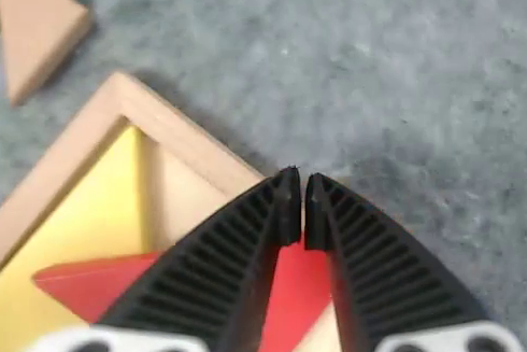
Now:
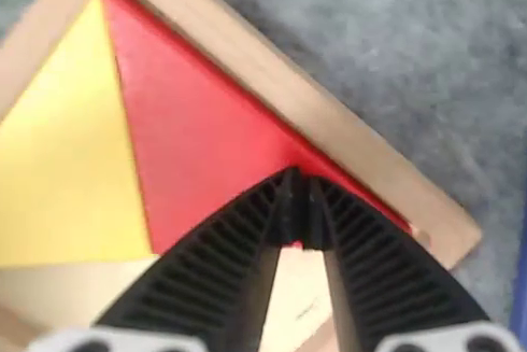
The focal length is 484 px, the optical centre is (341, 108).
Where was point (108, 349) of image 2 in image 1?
on the gripper
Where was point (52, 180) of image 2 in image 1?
[36, 298]
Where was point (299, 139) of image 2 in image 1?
hidden
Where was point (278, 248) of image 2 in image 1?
on the gripper
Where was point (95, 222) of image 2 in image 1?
hidden
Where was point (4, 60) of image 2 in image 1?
[24, 189]
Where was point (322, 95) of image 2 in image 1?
hidden
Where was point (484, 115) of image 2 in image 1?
hidden
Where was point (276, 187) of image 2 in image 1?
on the gripper
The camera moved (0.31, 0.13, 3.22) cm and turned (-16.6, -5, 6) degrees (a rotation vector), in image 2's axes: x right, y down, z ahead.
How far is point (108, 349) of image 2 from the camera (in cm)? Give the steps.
Match in image 1: it moves with the camera, so can't triangulate
Depth by eye ≈ 7.1 cm
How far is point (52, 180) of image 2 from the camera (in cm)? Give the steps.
Match in image 1: (36, 298)
Lens distortion: small
Without the rotation = (36, 298) rotated by (16.6, 5, -6) degrees = (123, 169)
Disparity in x = 123 - 52 = 71 px
Pixels from centre = 123 - 341 = -218 px
Depth = (focal length * move right - pixels from centre * move ahead) / disparity = (484 * 0.31 - (-218) * 3.22) / 71 = (150.04 - (-701.96)) / 71 = 852 / 71 = 12.0 cm
